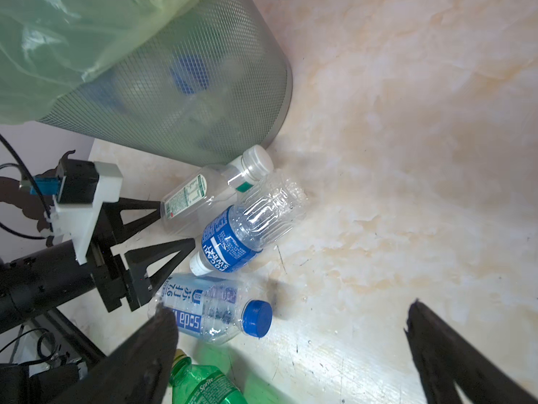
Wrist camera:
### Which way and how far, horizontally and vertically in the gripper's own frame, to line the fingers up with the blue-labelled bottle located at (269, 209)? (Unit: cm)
left: 2.1, then down: 5.7

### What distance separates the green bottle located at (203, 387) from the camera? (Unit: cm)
24.1

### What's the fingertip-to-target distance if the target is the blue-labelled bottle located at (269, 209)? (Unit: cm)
16.7

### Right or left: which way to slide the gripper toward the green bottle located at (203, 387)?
left

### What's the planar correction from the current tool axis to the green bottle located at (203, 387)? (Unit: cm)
left: 8.4, then down: 19.4

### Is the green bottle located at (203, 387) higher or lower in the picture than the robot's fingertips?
lower

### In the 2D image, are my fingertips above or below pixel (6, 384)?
above

